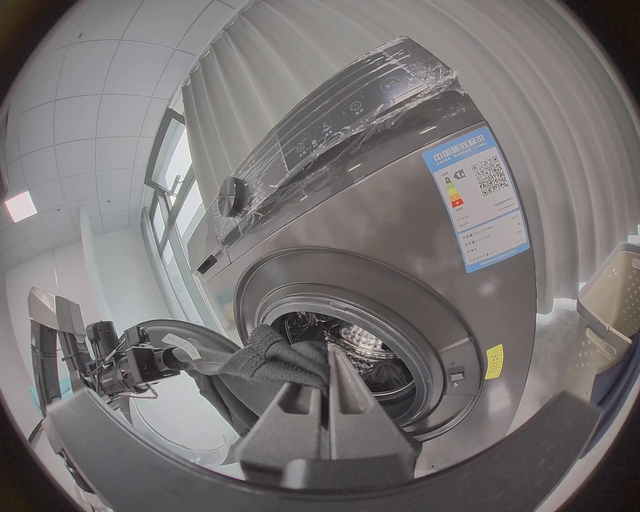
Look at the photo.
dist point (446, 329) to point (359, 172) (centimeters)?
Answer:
It's about 18 cm.
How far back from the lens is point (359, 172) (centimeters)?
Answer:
The camera is 15 cm from point (359, 172).
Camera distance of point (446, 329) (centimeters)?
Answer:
The camera is 15 cm from point (446, 329).
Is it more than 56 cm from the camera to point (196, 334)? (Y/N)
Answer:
N.
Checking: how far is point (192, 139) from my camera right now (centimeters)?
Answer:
About 107 cm.
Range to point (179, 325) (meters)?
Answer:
That's 0.30 m.
